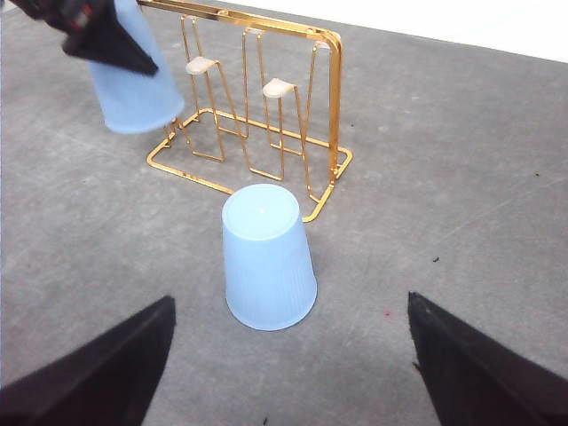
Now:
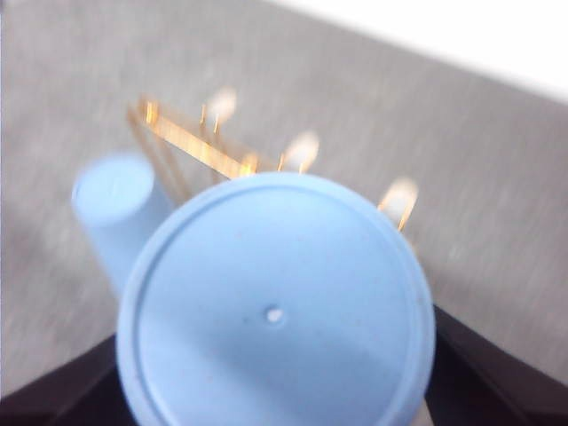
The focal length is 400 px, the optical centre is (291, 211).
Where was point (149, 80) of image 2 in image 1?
hidden
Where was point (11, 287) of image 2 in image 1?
[22, 187]
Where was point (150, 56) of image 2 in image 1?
hidden
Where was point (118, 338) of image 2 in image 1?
moved
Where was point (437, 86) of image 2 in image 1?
[359, 44]
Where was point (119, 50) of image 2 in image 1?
hidden
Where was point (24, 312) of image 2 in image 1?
[35, 200]
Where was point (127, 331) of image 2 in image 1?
moved
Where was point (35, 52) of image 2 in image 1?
[26, 46]
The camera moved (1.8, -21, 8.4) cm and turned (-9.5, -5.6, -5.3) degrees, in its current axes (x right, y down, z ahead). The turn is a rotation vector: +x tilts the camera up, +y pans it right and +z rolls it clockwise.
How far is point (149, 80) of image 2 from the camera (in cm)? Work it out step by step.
Match in image 1: hidden, so can't triangulate
Estimated depth ~ 56.1 cm
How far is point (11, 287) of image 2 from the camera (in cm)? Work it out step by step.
Match in image 1: (22, 187)
Lens distortion: small
Corrected for the turn = (22, 187) rotated by (9.5, 5.6, 5.3) degrees = (75, 100)
Shift in y = 100 - 287 = -187 px
Pixels from centre = 100 - 211 = -111 px
Depth = (focal length * move down - pixels from centre * move ahead) / shift = (400 * (-21) - (-111) * 8.4) / (-187) = (-8400 - (-932.4)) / (-187) = -7467.6 / (-187) = 39.9 cm
